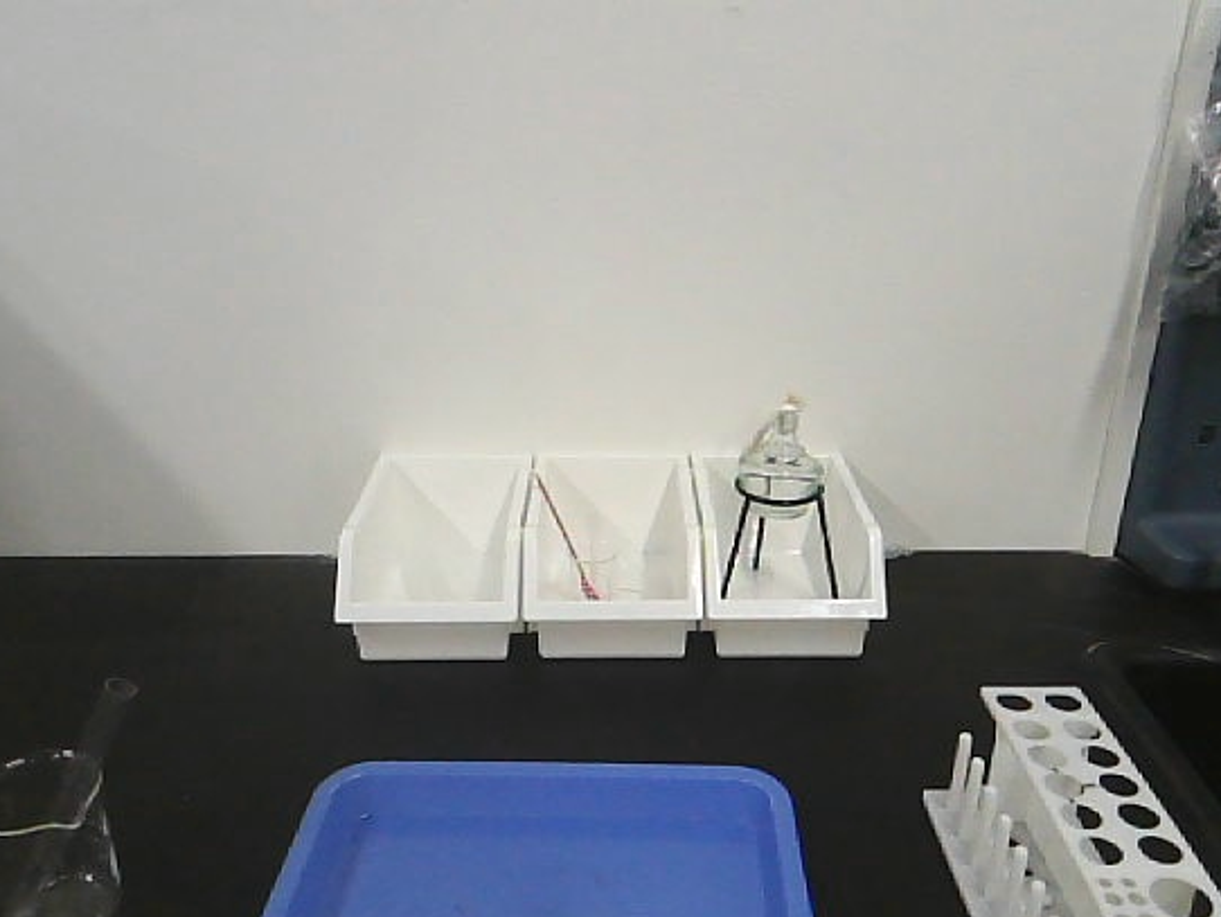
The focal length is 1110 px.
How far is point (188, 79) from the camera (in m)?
0.984
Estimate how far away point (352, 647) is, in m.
0.985
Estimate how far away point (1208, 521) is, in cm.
112.0
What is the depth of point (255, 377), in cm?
109.2
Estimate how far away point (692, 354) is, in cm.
108.3
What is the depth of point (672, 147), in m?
1.004
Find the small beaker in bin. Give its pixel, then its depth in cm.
(586, 573), 107.1 cm
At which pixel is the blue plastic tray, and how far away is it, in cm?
(406, 897), 72.7 cm
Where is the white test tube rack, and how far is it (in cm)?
(1089, 882), 61.3 cm
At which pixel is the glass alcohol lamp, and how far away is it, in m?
(773, 474), 1.027 m
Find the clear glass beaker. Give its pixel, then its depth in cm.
(55, 868), 70.6 cm
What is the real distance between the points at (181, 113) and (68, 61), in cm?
9.9
